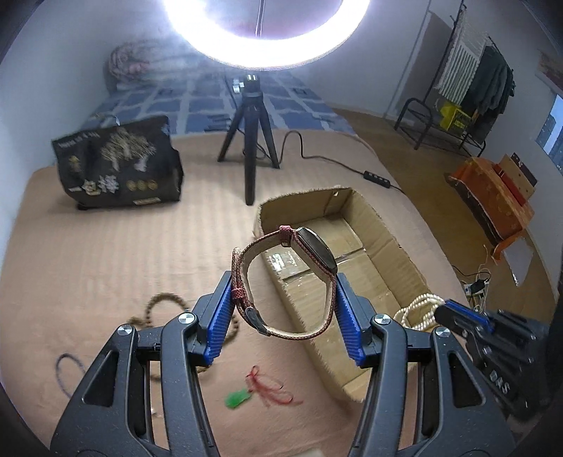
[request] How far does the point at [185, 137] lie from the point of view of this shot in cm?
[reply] 45.2
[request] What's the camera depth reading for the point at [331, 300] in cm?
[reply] 10.2
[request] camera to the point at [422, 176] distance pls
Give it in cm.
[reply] 124.8
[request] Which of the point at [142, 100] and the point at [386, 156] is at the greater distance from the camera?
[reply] point at [386, 156]
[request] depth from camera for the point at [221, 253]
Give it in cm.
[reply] 29.1
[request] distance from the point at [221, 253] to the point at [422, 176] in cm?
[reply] 146.5
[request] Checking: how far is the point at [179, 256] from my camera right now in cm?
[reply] 27.3
